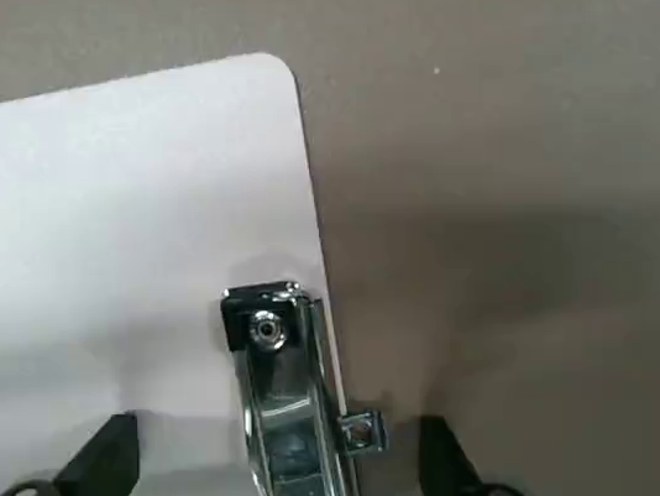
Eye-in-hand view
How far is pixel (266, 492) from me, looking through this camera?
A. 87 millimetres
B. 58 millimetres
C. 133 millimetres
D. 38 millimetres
C.
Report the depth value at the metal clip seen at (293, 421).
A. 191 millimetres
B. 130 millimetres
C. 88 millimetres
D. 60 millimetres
B.
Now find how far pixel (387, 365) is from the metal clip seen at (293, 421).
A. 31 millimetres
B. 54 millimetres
A.
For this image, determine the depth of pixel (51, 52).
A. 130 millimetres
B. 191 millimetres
A.
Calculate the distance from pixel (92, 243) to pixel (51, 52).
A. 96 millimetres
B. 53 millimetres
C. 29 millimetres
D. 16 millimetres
B.
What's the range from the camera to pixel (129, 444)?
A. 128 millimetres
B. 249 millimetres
A.
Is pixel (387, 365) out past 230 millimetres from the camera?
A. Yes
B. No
B.
